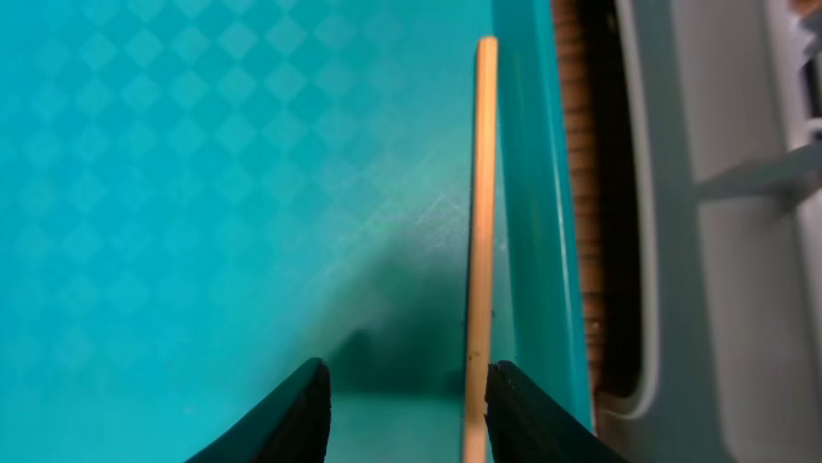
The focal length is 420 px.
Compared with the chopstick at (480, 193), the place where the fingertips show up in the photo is lower.
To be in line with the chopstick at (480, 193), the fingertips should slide 2.3 cm to the right.
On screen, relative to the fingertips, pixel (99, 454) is lower.
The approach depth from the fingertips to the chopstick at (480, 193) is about 5.4 cm.
